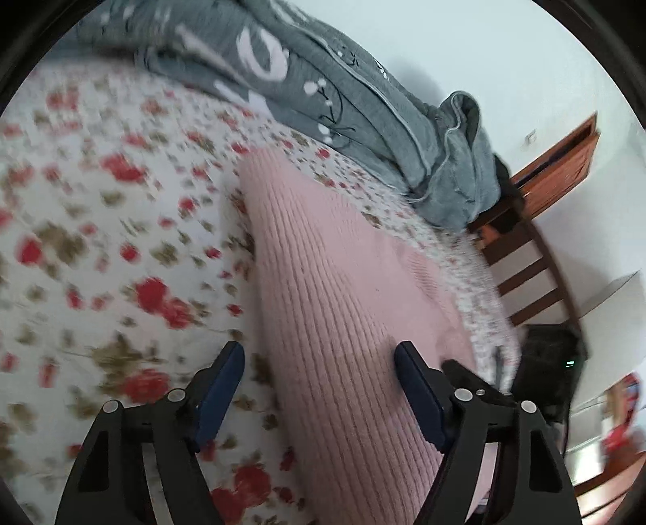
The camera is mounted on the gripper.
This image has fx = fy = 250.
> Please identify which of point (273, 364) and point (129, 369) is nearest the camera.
point (129, 369)
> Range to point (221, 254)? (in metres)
0.145
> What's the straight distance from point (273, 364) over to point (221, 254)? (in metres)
0.074
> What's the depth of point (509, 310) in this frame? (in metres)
0.657
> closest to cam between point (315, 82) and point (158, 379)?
point (158, 379)
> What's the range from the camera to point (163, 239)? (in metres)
0.121
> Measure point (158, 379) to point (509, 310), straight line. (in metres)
0.916
